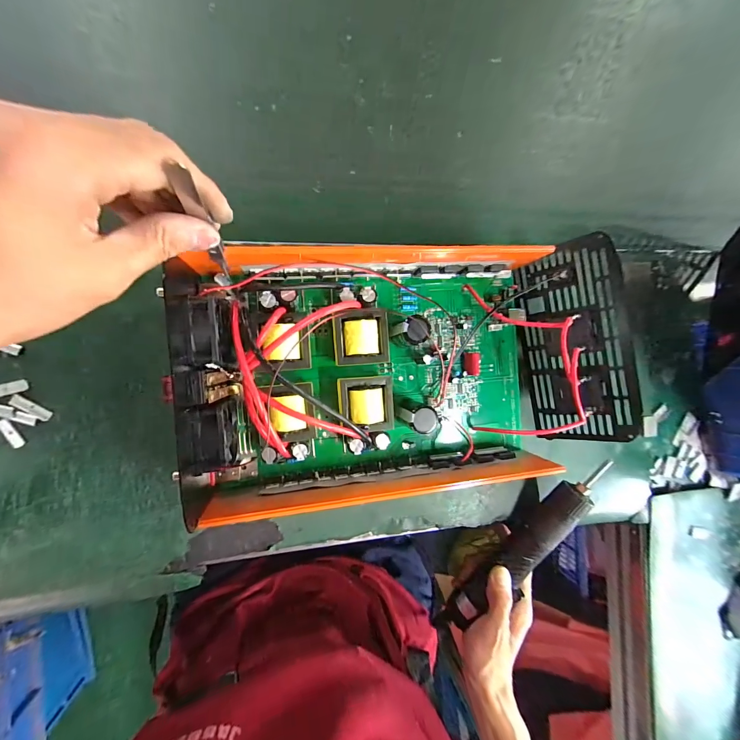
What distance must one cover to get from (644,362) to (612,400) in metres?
0.13

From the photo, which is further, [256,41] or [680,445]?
[256,41]

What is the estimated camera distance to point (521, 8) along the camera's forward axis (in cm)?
101.1

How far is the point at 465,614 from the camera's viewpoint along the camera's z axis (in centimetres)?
34.7

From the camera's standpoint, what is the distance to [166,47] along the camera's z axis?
1030 mm

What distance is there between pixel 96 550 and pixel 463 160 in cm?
159.7

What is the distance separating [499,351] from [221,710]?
38.6 centimetres

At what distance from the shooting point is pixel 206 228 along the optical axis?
0.571 feet

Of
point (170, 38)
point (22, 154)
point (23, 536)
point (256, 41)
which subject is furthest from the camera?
point (256, 41)

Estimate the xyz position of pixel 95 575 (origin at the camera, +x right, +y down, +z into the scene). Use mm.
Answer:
(-228, 170, 275)

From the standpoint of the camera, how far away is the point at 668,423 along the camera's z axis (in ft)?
1.24

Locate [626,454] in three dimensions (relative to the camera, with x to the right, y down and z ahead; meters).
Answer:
(0.281, 0.093, 0.364)

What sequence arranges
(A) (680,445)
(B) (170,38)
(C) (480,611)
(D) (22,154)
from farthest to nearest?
(B) (170,38) → (A) (680,445) → (C) (480,611) → (D) (22,154)

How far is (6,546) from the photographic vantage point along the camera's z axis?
10.16 inches

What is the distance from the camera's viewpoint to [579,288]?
0.30 m

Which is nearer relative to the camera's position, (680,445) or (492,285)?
(492,285)

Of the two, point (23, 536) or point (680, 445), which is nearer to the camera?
point (23, 536)

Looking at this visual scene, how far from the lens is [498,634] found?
12.37 inches

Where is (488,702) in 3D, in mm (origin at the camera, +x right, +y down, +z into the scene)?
(113, 317, 316)

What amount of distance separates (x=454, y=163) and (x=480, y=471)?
1.43m

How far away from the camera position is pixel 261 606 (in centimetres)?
38.2

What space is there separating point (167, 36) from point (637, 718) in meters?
1.83

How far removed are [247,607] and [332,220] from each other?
4.371ft
